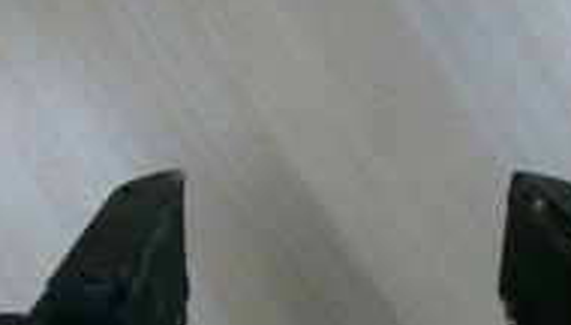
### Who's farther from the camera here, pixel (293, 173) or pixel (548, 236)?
I'd go with pixel (293, 173).

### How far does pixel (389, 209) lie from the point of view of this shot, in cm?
It's about 15.2cm away.

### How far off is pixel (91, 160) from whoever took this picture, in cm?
14.9cm, roughly.

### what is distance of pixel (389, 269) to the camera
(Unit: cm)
The camera is 15.3cm from pixel (389, 269).

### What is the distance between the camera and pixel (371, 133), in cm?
Maybe 15.2cm.

